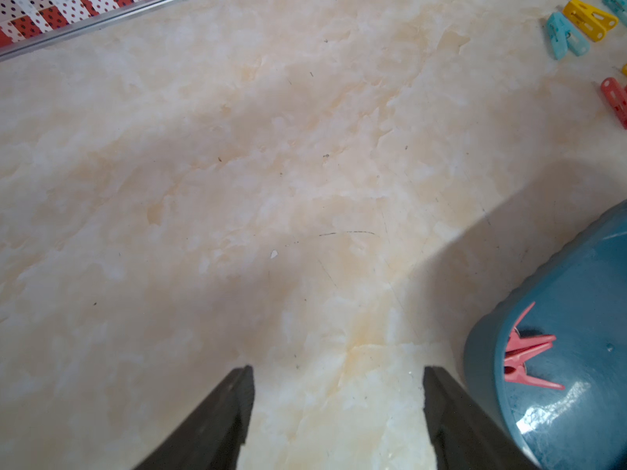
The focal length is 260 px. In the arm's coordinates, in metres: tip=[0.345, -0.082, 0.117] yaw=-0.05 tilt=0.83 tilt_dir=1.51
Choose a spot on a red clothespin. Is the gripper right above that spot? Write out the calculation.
Red clothespin: at (626, 100)
Going straight down, the gripper lands at: (334, 358)
Error right in the image: about 0.288 m
Error up in the image: about 0.218 m
Image right, in the arm's axes = (cos(yaw), sin(yaw)) = (cos(-0.05), sin(-0.05)) = (0.999, -0.050)
Image up, in the arm's axes = (-sin(yaw), cos(yaw)) = (0.050, 0.999)
Move = error right * image right + error up * image up = 0.288 * (0.999, -0.050) + 0.218 * (0.050, 0.999) = (0.299, 0.203) m
Target = tip + move = (0.345, -0.082) + (0.299, 0.203) = (0.644, 0.121) m
Distance to move = sqrt(0.299^2 + 0.203^2) = 0.361 m
Lined up (within 0.02 m)? 0.361 >= 0.02, so no
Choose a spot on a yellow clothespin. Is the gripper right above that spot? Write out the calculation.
Yellow clothespin: at (594, 22)
Going straight down, the gripper lands at: (334, 358)
Error right in the image: about 0.290 m
Error up in the image: about 0.320 m
Image right, in the arm's axes = (cos(yaw), sin(yaw)) = (cos(-0.05), sin(-0.05)) = (0.999, -0.050)
Image up, in the arm's axes = (-sin(yaw), cos(yaw)) = (0.050, 0.999)
Move = error right * image right + error up * image up = 0.290 * (0.999, -0.050) + 0.320 * (0.050, 0.999) = (0.306, 0.305) m
Target = tip + move = (0.345, -0.082) + (0.306, 0.305) = (0.651, 0.223) m
Distance to move = sqrt(0.306^2 + 0.305^2) = 0.432 m
Lined up (within 0.02 m)? 0.432 >= 0.02, so no
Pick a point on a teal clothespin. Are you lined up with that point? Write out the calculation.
Teal clothespin: at (565, 36)
Going straight down, the gripper lands at: (334, 358)
Error right in the image: about 0.253 m
Error up in the image: about 0.301 m
Image right, in the arm's axes = (cos(yaw), sin(yaw)) = (cos(-0.05), sin(-0.05)) = (0.999, -0.050)
Image up, in the arm's axes = (-sin(yaw), cos(yaw)) = (0.050, 0.999)
Move = error right * image right + error up * image up = 0.253 * (0.999, -0.050) + 0.301 * (0.050, 0.999) = (0.268, 0.288) m
Target = tip + move = (0.345, -0.082) + (0.268, 0.288) = (0.613, 0.206) m
Distance to move = sqrt(0.268^2 + 0.288^2) = 0.393 m
Lined up (within 0.02 m)? 0.393 >= 0.02, so no
